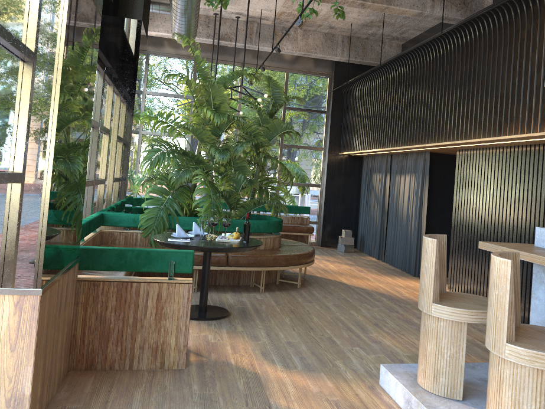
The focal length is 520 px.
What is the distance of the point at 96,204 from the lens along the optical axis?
667 centimetres

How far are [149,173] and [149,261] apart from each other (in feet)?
9.87

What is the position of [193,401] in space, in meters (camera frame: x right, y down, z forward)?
(-0.48, 1.22, 3.44)

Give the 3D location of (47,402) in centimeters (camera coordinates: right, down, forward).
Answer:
(-129, 113, 325)

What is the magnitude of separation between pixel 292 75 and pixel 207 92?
438 cm

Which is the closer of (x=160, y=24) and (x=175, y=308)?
(x=175, y=308)

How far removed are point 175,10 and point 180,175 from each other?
222 centimetres

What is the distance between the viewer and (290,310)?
19.0ft

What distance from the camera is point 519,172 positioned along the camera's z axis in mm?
5915

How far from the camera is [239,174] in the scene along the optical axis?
22.7 feet

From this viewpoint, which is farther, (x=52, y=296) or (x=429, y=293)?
(x=429, y=293)

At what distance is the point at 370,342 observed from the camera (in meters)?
4.84

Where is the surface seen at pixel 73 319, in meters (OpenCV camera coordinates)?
(-1.36, 0.78, 3.81)

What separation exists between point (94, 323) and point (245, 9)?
711cm

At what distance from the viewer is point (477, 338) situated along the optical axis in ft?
16.9

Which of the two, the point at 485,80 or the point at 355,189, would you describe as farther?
the point at 355,189

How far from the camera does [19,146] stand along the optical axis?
2.73 meters

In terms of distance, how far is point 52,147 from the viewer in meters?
2.76

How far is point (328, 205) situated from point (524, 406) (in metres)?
8.88

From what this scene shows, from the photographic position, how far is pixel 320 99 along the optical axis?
11383 mm

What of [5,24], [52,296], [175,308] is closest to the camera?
[5,24]

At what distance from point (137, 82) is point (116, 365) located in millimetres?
3966

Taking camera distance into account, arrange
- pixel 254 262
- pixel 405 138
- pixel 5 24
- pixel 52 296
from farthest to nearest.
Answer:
1. pixel 405 138
2. pixel 254 262
3. pixel 52 296
4. pixel 5 24
